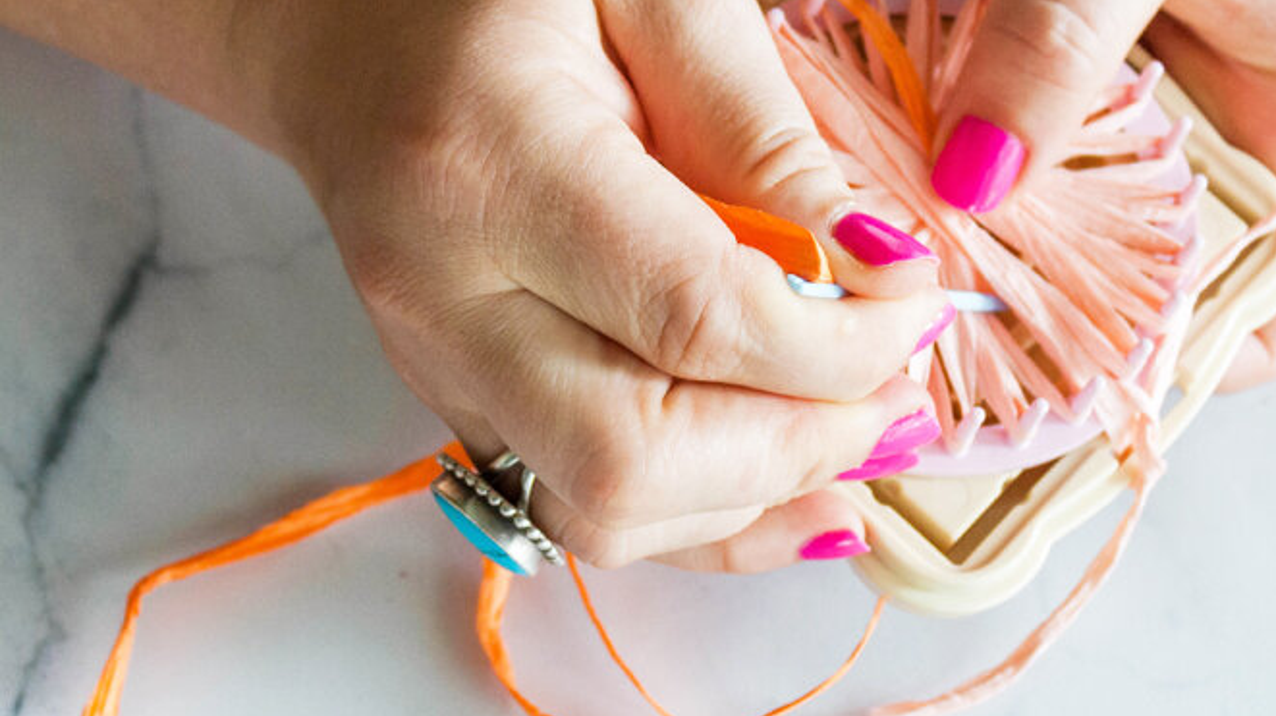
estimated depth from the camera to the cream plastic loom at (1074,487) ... 318 mm.
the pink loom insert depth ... 323 mm.
